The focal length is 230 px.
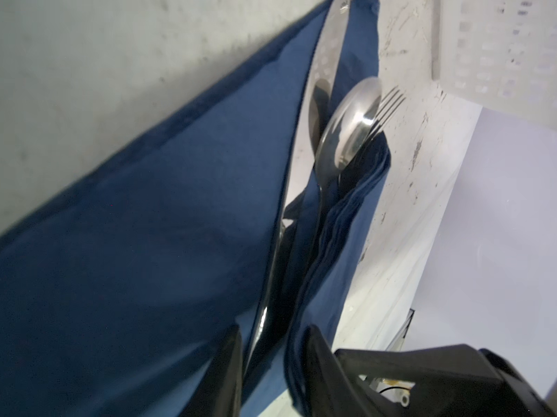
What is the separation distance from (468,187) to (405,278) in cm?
28.8

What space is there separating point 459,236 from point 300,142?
1.972 feet

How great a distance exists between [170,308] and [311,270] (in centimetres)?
6.0

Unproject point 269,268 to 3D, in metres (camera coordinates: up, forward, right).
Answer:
(-0.024, 0.100, -0.004)

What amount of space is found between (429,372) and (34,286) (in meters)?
0.15

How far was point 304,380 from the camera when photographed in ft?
0.28

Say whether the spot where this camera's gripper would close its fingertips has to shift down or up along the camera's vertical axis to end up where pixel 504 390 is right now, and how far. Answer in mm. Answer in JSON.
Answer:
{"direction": "down", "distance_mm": 30}

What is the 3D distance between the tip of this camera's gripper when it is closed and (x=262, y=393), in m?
0.04

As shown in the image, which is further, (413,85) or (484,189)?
(484,189)

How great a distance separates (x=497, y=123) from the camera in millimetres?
478

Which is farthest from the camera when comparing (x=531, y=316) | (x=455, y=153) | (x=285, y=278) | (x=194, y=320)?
(x=531, y=316)

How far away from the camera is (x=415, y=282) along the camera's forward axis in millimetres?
480

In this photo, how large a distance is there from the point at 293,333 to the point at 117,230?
0.233ft

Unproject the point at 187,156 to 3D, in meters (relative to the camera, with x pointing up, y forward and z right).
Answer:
(0.013, 0.061, -0.024)

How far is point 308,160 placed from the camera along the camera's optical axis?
98 millimetres

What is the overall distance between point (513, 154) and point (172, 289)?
25.65 inches

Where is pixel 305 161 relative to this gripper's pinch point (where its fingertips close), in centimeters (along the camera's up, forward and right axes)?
(6.8, 0.2, 1.2)

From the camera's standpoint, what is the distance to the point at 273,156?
0.08 m

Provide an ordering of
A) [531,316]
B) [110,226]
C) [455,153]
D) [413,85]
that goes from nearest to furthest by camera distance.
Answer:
[110,226] → [413,85] → [455,153] → [531,316]

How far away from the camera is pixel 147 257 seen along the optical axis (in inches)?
2.44

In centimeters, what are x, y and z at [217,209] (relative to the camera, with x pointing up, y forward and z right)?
(0.0, 7.3, -1.9)

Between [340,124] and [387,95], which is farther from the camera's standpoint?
[387,95]

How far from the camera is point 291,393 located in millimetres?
87

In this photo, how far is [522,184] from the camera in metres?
0.47

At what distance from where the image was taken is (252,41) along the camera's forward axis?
67mm

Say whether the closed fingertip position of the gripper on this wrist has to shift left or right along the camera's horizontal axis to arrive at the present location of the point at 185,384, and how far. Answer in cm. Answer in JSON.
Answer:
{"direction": "left", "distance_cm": 3.2}

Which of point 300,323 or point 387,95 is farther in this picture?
point 387,95
